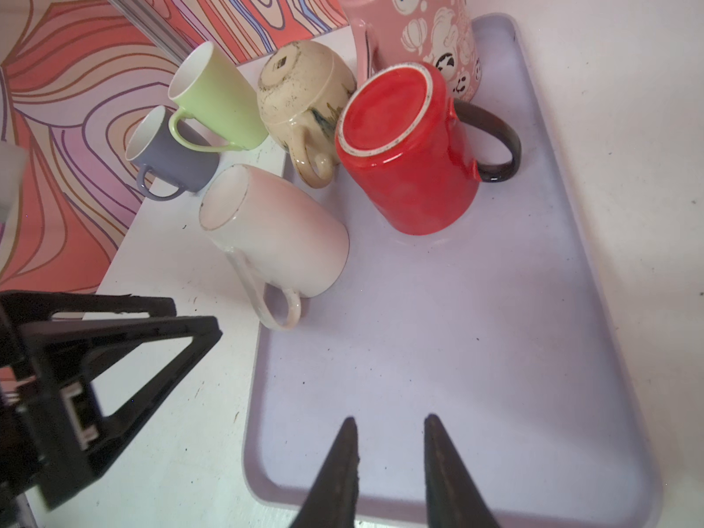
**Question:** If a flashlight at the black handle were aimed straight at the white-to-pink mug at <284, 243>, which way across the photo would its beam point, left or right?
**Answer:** Left

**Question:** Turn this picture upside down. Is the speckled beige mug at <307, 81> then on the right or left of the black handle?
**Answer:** Right

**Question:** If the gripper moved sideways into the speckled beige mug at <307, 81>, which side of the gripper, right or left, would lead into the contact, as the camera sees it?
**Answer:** Left

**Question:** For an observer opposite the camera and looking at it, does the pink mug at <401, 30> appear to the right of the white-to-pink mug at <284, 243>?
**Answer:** No

